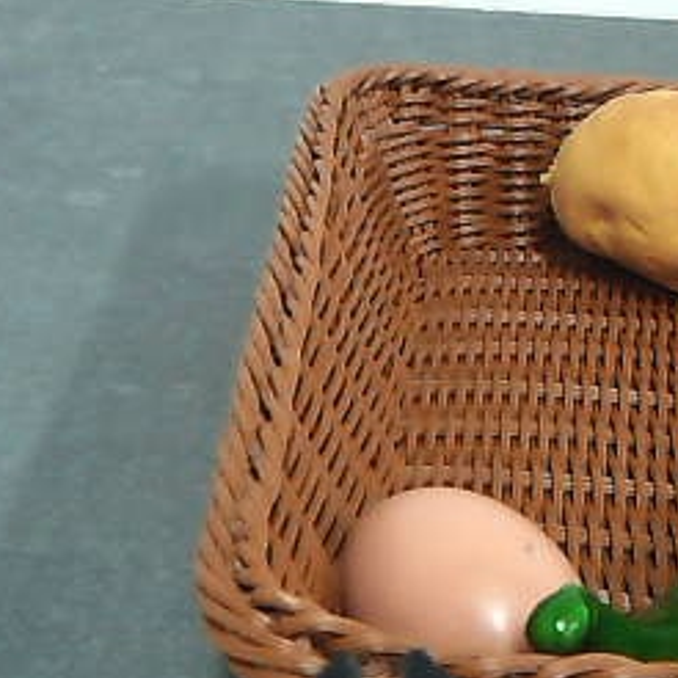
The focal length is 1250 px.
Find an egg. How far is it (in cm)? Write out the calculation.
Location: (450, 569)
Endpoints: (357, 527), (531, 609)
Apparent size = √((531 - 357)² + (609 - 527)²) = 192 px
Physical size ≈ 3.9 cm
Depth = focal length · physical size / apparent size = 1250 · 3.9 / 192 = 25.4 cm
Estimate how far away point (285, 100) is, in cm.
57.0
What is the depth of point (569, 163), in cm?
39.1
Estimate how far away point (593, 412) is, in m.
0.353
